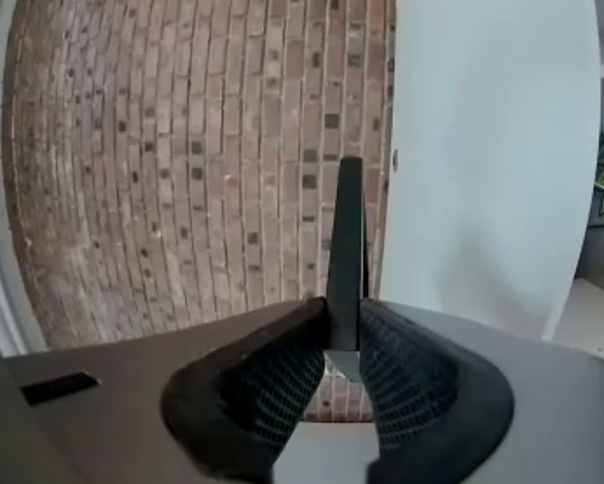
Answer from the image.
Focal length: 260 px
the spot at pixel (323, 30) range from camera	59 cm
the spot at pixel (161, 123) depth value	76 cm
farther item, the spot at pixel (178, 140) vs the spot at pixel (451, 282)	The spot at pixel (178, 140)
the spot at pixel (585, 207) depth	11 cm
the spot at pixel (531, 301) depth	17 cm
viewer distance to the spot at pixel (411, 6)	39 cm
spatial distance the spot at pixel (451, 282) to the spot at pixel (585, 207)	23 cm
